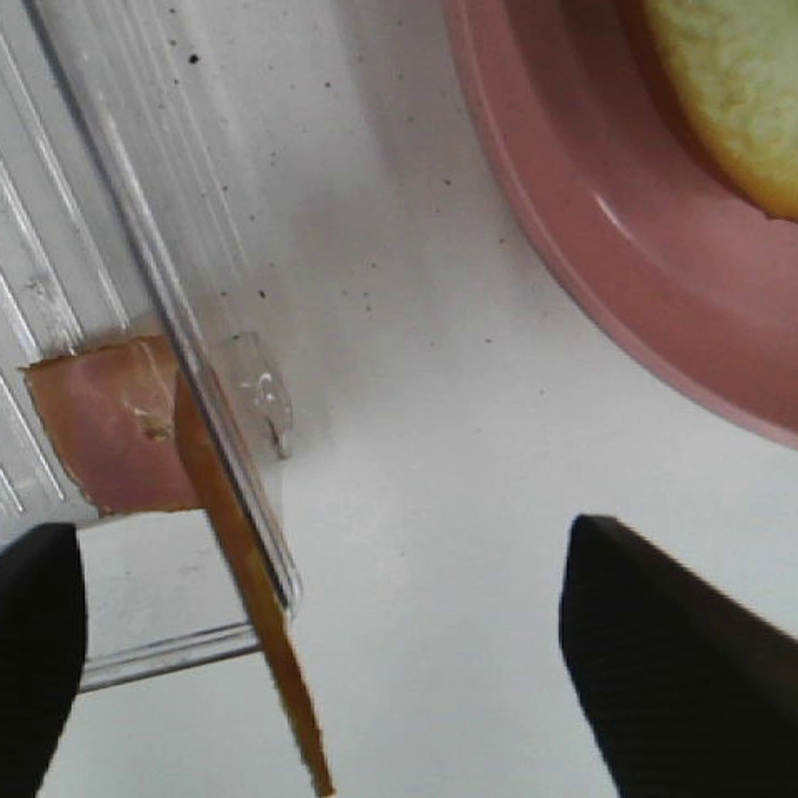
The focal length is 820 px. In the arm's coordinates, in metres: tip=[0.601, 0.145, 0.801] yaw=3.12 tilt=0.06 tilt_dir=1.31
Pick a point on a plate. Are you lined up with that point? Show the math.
Plate: at (732, 300)
Spot straight below the gripper: (320, 578)
Offset right in the picture ~ 0.082 m
Offset up in the picture ~ 0.024 m
Picture right, in the arm's axes = (cos(yaw), sin(yaw)) = (cos(3.12), sin(3.12)) = (-1.000, 0.022)
Picture up, in the arm's axes = (-sin(yaw), cos(yaw)) = (-0.022, -1.000)
Move = offset right * picture right + offset up * picture up = 0.082 * (-1.000, 0.022) + 0.024 * (-0.022, -1.000) = (-0.083, -0.022) m
New position = tip + move = (0.601, 0.145) + (-0.083, -0.022) = (0.518, 0.123) m
Distance to move = sqrt((-0.083)**2 + (-0.022)**2) = 0.086 m
Lined up (within 0.02 m)? 0.086 >= 0.02, so no
